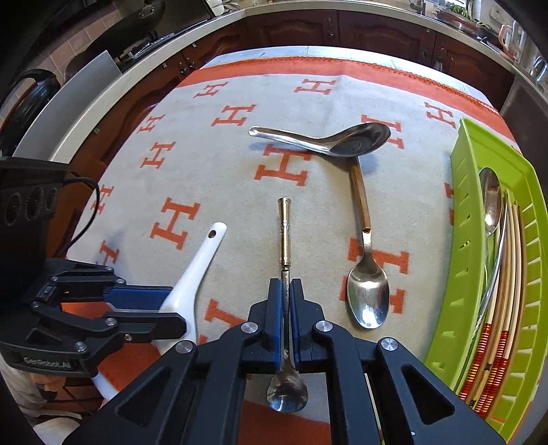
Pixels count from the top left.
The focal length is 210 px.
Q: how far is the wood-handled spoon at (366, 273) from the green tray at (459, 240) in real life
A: 8.0 cm
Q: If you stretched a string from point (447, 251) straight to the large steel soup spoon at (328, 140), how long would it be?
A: 14.0 cm
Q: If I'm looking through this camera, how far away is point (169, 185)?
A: 19.4 cm
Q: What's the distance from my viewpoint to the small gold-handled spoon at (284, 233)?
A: 14.4 cm
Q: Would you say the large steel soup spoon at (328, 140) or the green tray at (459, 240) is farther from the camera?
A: the large steel soup spoon
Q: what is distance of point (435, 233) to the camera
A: 13.3 cm
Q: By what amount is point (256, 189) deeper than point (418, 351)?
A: 6.8 cm
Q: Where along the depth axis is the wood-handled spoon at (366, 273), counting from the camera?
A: 12.7 cm
